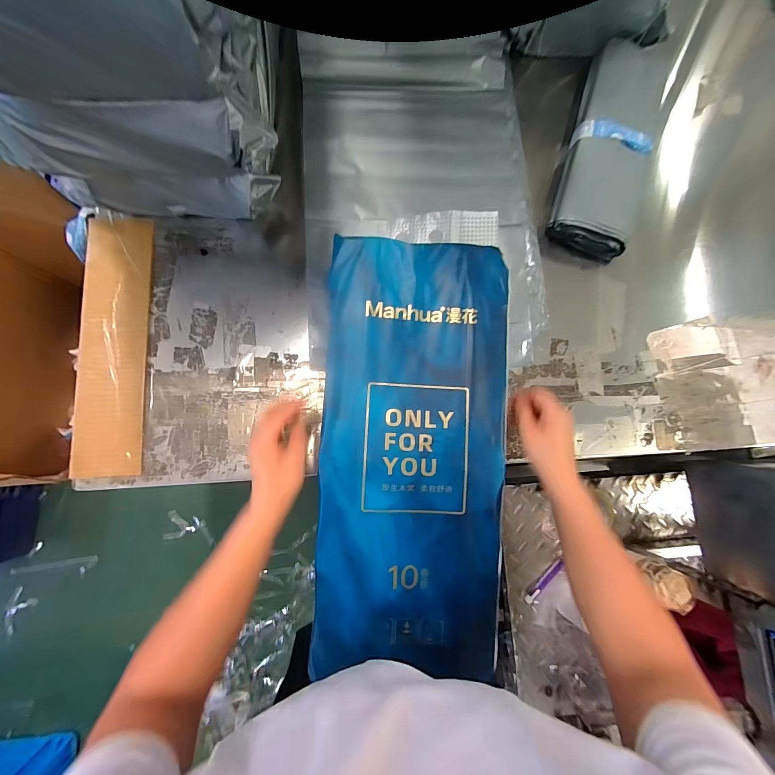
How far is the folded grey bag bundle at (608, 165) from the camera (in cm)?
57.6
